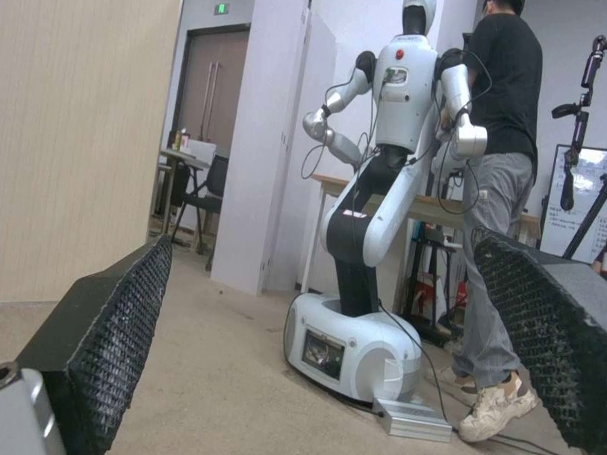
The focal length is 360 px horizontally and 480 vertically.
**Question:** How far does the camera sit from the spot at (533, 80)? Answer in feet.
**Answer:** 5.1 ft

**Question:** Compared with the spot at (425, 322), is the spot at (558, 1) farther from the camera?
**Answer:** Yes

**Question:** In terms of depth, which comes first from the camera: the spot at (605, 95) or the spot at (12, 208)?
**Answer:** The spot at (12, 208)

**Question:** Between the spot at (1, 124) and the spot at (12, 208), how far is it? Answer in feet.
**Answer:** 0.7 ft

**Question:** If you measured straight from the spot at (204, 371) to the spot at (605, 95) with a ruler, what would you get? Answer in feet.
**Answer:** 12.9 ft

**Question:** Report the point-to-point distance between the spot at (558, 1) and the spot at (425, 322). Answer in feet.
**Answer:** 9.5 ft

